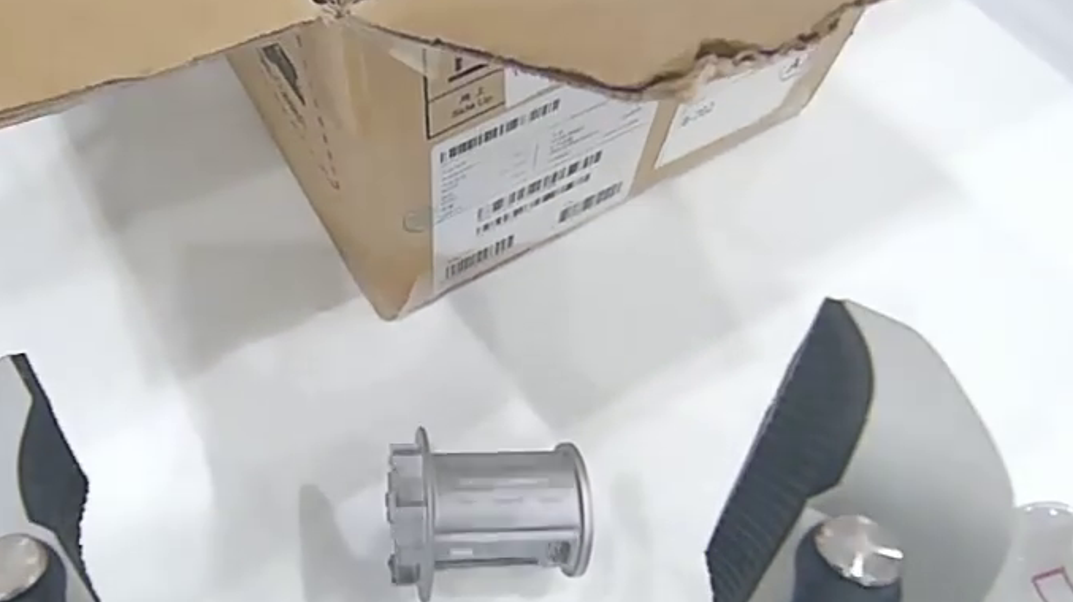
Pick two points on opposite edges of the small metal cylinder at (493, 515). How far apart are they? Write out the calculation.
Physical size: about 6.1 cm
Edges: (387, 515), (590, 515)
Size in pixels = 590 - 387 = 203 px
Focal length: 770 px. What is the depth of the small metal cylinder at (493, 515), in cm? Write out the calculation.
Distance from the camera = focal length * physical size / size in pixels = 770 * 6.1 / 203 = 23.1 cm
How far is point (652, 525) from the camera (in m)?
0.282
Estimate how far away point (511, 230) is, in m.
0.304
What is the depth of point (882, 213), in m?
0.343
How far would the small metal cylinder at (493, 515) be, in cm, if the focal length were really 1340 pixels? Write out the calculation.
Distance from the camera = focal length * physical size / size in pixels = 1340 * 6.1 / 203 = 40.3 cm
